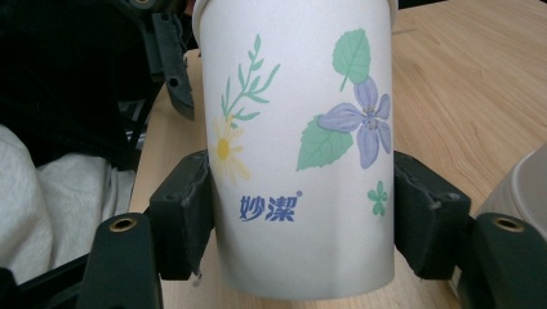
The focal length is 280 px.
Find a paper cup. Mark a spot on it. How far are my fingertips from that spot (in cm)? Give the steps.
Where the fingertips would meet: at (295, 170), depth ≈ 11.2 cm
Paper cup: at (297, 54), depth ≈ 6.8 cm
Ahead = object depth - fingertip depth = 6.8 - 11.2 = -4.4 cm
Right of the fingertips ≈ -0.3 cm
Down from the fingertips ≈ -3.1 cm
Straight-line distance = sqrt(ahead^2 + right^2 + down^2) = sqrt((-4.4)^2 + (-0.3)^2 + (-3.1)^2) = 5.4 cm
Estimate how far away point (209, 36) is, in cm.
7.8
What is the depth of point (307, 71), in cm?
6.8
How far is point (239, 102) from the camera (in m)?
0.07
